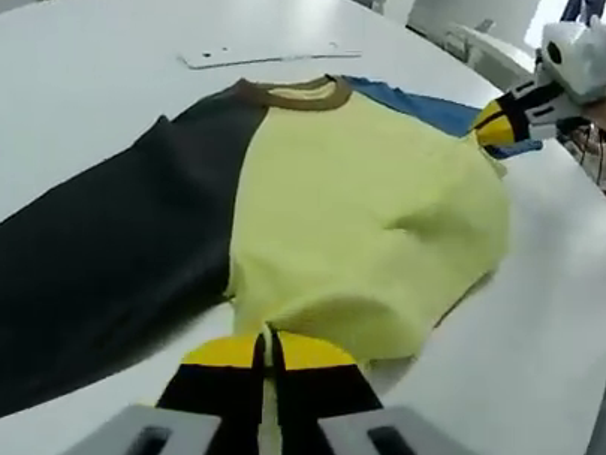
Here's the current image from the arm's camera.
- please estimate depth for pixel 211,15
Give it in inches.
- 17.2 in
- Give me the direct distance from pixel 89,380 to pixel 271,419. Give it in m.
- 0.088 m
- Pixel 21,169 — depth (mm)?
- 163 mm
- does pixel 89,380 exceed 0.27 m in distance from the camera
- no
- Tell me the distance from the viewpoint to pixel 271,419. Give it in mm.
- 128 mm
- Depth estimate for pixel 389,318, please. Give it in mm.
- 153 mm
